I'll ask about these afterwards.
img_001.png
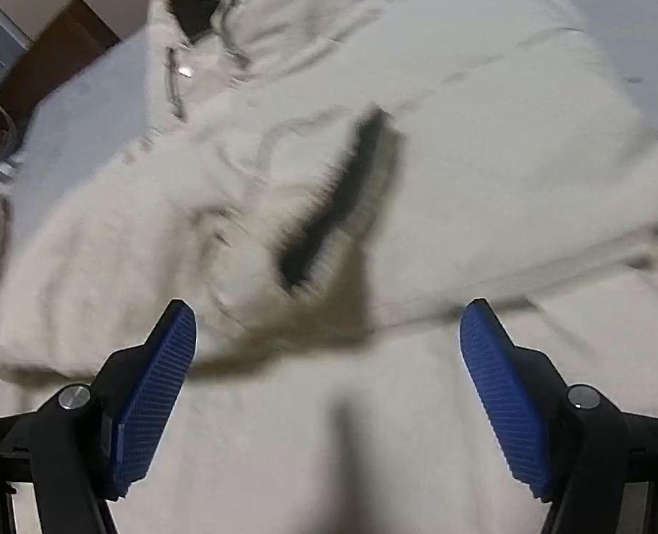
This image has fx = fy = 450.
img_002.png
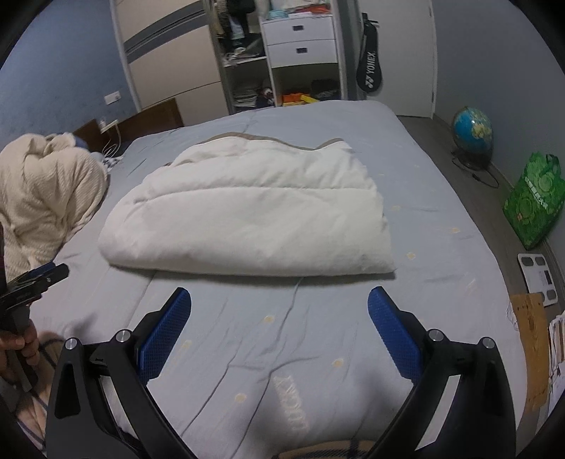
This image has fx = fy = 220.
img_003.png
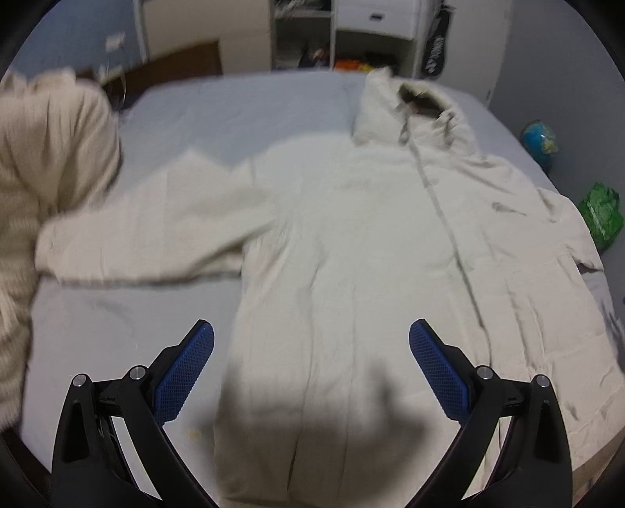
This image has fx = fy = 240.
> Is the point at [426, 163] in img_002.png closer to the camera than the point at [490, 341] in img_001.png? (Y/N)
N
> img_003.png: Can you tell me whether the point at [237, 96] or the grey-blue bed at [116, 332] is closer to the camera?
grey-blue bed at [116, 332]
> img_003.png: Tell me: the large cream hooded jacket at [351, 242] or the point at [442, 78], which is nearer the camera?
large cream hooded jacket at [351, 242]
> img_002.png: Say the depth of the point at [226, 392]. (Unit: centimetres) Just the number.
20.2
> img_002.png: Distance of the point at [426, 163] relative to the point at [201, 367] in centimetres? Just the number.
65.5
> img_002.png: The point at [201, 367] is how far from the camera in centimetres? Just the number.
22.7
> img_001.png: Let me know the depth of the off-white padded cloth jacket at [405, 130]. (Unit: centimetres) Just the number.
20.3
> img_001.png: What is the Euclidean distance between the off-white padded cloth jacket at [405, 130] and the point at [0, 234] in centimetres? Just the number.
93.2
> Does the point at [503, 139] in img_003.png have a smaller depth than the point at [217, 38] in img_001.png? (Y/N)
N
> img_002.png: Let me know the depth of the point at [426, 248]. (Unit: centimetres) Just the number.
29.9
